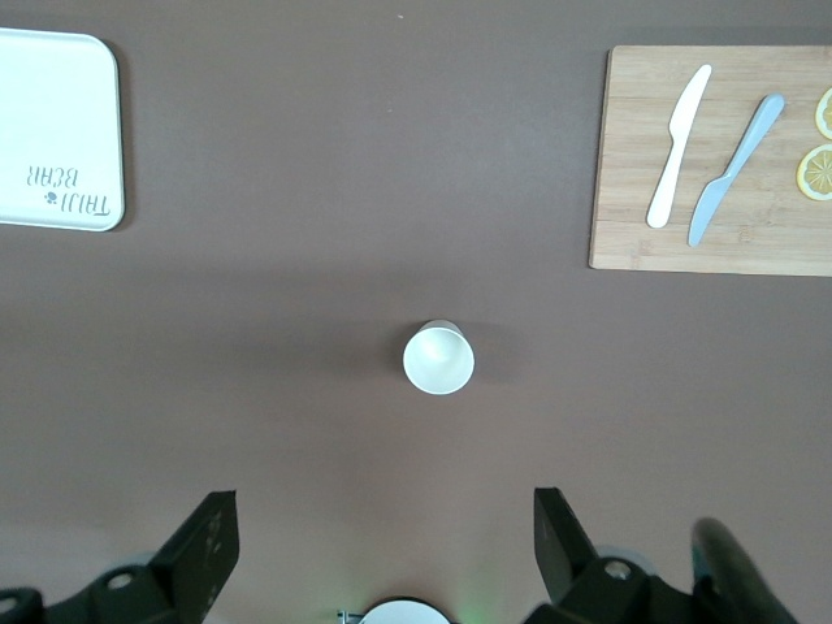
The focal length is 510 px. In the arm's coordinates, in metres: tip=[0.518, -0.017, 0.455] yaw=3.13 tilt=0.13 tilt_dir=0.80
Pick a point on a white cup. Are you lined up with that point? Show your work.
White cup: at (437, 354)
Going straight down, the gripper lands at: (439, 286)
Error right in the image ≈ -0.002 m
Error up in the image ≈ -0.081 m
Image right, in the arm's axes = (cos(yaw), sin(yaw)) = (cos(3.13), sin(3.13)) = (-1.000, 0.012)
Image up, in the arm's axes = (-sin(yaw), cos(yaw)) = (-0.012, -1.000)
Move = error right × image right + error up × image up = -0.002 × (-1.000, 0.012) + (-0.081) × (-0.012, -1.000) = (0.003, 0.081) m
Goal = tip + move = (0.518, -0.017) + (0.003, 0.081) = (0.521, 0.064) m
Length of the move = √(0.003² + 0.081²) = 0.081 m
Lined up (within 0.02 m)? 0.081 ≥ 0.02, so no
